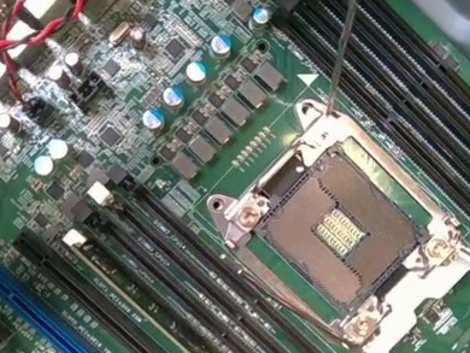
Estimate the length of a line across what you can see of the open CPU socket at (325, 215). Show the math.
Physical span ≈ 8.6 cm
Edges: (272, 165), (418, 304)
Span in the image = √((418 - 272)² + (304 - 165)²) = 202 px
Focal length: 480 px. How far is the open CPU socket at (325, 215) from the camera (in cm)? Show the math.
Depth = focal length × physical span / span in the image = 480 × 8.6 / 202 = 20.4 cm
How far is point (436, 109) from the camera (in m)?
0.20
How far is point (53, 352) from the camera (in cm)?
21.5
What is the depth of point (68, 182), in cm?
20.8
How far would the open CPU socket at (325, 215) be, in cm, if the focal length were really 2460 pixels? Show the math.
Depth = focal length × physical span / span in the image = 2460 × 8.6 / 202 = 104.7 cm
